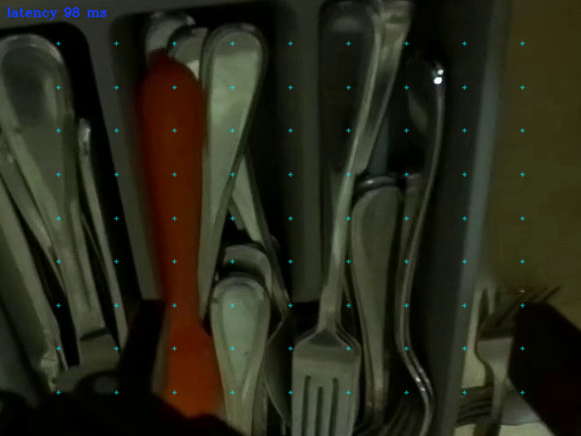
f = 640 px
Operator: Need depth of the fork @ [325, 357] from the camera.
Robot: Roughly 28 centimeters
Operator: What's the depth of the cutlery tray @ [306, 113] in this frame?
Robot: Roughly 21 centimeters
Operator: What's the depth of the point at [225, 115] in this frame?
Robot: Roughly 23 centimeters
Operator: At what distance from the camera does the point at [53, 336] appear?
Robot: Roughly 25 centimeters
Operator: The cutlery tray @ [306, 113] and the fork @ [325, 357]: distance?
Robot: Roughly 12 centimeters
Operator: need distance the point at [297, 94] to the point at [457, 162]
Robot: Roughly 7 centimeters
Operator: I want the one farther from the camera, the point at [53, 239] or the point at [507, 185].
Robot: The point at [507, 185]
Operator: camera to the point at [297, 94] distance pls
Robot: Roughly 21 centimeters
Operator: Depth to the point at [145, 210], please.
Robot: Roughly 22 centimeters
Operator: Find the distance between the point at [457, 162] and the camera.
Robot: Roughly 24 centimeters
